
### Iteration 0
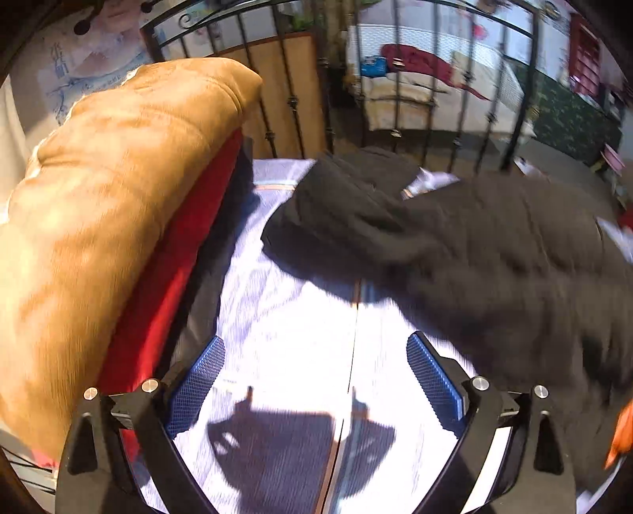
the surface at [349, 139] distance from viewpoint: 142.6cm
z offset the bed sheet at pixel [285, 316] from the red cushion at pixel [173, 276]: 8.5cm

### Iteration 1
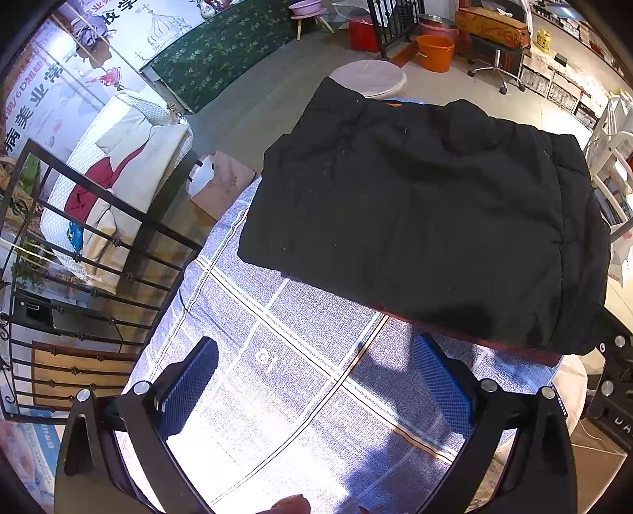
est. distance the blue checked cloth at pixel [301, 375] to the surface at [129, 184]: 134.3cm
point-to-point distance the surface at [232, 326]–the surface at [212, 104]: 220.4cm
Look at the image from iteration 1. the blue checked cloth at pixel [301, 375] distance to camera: 31.6cm
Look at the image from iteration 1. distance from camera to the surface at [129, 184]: 98.2cm
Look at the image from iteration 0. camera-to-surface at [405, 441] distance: 17.9cm
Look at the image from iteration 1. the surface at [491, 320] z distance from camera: 18.7cm
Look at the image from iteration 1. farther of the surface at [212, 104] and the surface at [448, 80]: the surface at [212, 104]
